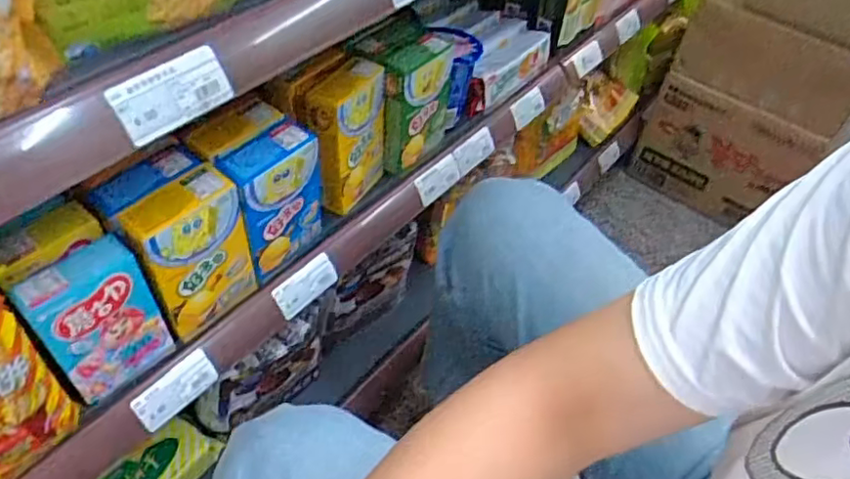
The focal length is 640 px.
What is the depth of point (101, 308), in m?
0.51
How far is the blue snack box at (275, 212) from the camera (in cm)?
63.1
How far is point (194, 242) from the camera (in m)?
0.56
